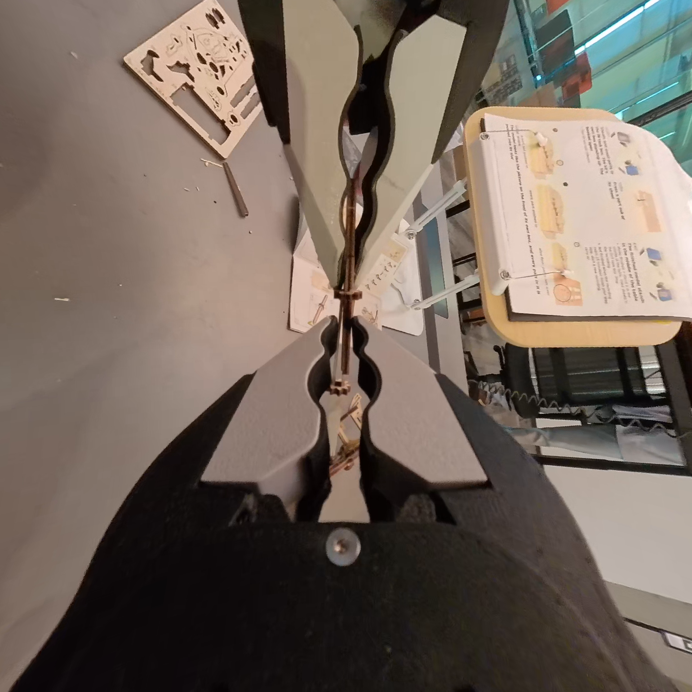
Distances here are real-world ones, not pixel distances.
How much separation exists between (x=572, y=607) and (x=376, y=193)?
13.1cm

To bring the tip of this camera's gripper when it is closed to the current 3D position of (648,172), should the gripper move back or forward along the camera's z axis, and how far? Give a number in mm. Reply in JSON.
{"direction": "forward", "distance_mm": 236}

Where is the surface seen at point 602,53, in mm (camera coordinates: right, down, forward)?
(3487, -3971, 3942)

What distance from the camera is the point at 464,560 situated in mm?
48

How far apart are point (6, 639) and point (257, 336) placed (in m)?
0.222

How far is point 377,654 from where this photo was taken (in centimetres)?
3.9

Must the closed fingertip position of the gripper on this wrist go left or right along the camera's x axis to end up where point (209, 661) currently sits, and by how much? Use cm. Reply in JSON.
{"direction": "left", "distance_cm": 1.8}

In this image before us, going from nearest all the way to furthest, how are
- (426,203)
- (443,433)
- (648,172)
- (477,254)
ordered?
(443,433) → (477,254) → (648,172) → (426,203)

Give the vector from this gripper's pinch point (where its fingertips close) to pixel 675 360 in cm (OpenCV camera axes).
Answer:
(137.4, 7.4, 105.9)

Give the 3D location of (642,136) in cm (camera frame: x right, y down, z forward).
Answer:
(41.3, -29.2, 40.5)

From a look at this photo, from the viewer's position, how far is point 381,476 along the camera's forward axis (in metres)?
0.072

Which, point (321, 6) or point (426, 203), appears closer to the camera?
point (321, 6)

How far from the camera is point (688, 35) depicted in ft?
11.768

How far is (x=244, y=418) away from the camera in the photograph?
78mm

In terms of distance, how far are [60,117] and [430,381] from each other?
0.960 ft

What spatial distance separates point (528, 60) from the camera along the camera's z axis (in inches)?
161.03

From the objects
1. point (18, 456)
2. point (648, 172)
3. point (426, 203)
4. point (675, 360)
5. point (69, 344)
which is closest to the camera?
point (18, 456)

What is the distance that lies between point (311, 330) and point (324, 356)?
1.9cm

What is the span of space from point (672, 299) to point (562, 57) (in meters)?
5.938

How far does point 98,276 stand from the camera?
19.6 centimetres

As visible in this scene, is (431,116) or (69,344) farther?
(69,344)

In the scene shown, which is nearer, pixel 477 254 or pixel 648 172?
pixel 477 254

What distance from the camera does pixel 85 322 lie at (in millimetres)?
187

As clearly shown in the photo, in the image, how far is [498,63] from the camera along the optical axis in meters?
4.176

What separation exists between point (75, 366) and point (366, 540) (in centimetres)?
21.6

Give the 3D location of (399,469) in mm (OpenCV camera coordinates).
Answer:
(12, 28, 67)

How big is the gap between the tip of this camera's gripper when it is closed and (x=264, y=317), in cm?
16.0
